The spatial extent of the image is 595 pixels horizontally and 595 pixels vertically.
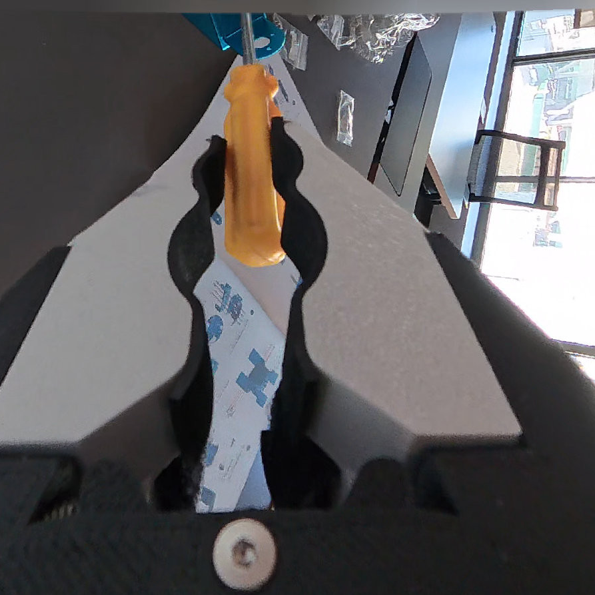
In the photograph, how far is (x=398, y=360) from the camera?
0.078 metres

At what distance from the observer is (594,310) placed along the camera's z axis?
360.5 centimetres

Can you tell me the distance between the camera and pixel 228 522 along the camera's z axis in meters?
0.058

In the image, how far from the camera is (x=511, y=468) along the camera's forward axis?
6.9 centimetres

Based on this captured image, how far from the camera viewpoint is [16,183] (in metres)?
0.299

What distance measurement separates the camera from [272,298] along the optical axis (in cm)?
54.1

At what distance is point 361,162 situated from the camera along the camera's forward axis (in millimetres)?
688

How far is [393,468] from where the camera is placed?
67 mm

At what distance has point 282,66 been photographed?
20.09 inches
